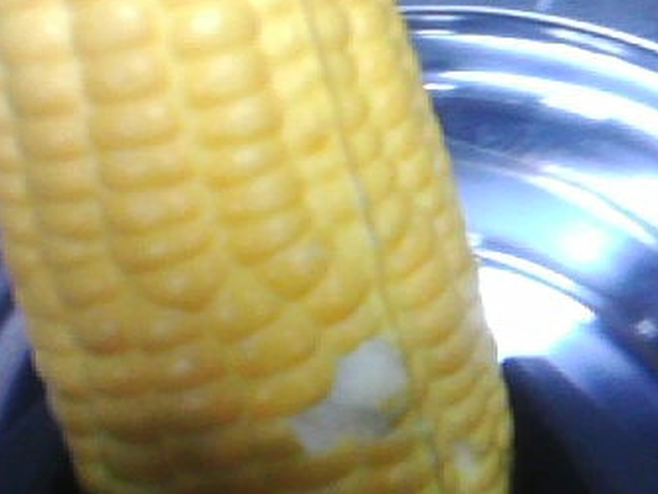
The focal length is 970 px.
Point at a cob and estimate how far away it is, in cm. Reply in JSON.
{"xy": [232, 235], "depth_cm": 8.2}
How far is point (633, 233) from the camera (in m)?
0.248
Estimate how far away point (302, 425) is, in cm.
8.6
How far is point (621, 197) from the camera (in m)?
0.245
